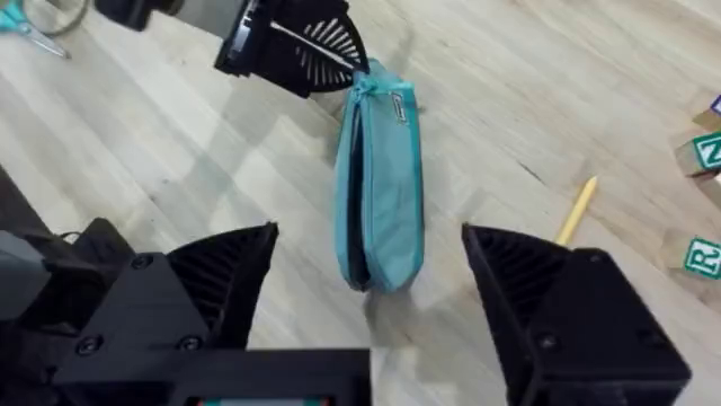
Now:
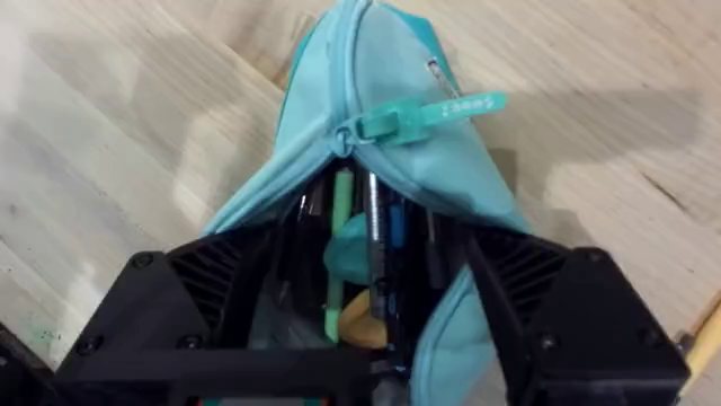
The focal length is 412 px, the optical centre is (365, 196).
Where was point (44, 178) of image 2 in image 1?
[190, 164]
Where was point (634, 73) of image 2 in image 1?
[511, 115]
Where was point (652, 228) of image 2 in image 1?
[525, 190]
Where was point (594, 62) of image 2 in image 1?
[491, 109]
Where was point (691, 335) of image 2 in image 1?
hidden
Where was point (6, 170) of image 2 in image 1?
[167, 159]
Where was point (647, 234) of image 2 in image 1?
[523, 193]
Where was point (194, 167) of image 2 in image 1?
[280, 158]
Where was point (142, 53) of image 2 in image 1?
[263, 99]
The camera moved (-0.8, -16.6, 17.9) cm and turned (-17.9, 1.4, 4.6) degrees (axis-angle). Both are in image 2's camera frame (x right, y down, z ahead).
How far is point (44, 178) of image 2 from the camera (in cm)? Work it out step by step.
In image 1: (190, 164)
Lens distortion: small
Without the rotation = (190, 164) rotated by (17.9, -1.4, -4.6) degrees = (157, 42)
Parallax in y = 42 - 178 = -136 px
Pixels from centre = 42 - 196 = -154 px
Depth = (focal length * move down - pixels from centre * move ahead) / parallax = (412 * (-16.6) - (-154) * 17.9) / (-136) = (-6839.2 - (-2756.6)) / (-136) = -4082.6 / (-136) = 30.0 cm
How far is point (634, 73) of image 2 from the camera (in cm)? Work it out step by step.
In image 1: (511, 115)
Lens distortion: small
Without the rotation = (511, 115) rotated by (17.9, -1.4, -4.6) degrees = (504, -44)
Parallax in x = 504 - 634 = -130 px
Pixels from centre = 504 - 365 = 139 px
Depth = (focal length * move right - pixels from centre * move ahead) / parallax = (412 * (-0.8) - 139 * 17.9) / (-130) = (-329.6 - 2488.1) / (-130) = -2817.7 / (-130) = 21.7 cm
